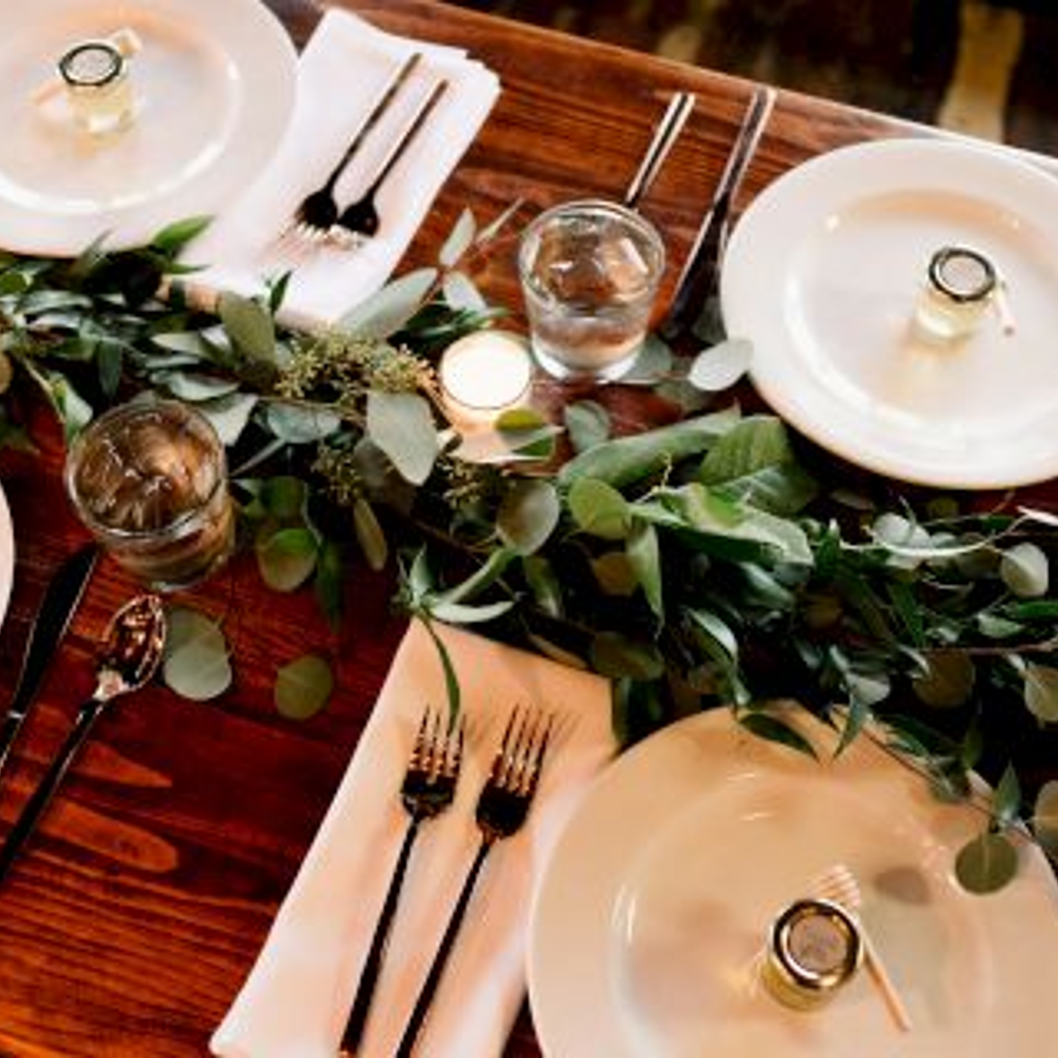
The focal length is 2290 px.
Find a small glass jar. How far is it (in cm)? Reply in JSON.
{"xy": [811, 953], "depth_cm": 113.1}
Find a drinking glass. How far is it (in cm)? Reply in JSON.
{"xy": [153, 490], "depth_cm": 124.9}
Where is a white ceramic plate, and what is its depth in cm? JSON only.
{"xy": [874, 279], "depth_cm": 136.3}
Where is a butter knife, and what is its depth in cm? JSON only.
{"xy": [11, 722], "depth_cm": 121.5}
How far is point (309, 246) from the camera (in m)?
1.362
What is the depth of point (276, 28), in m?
1.434
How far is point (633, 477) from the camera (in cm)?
121.2
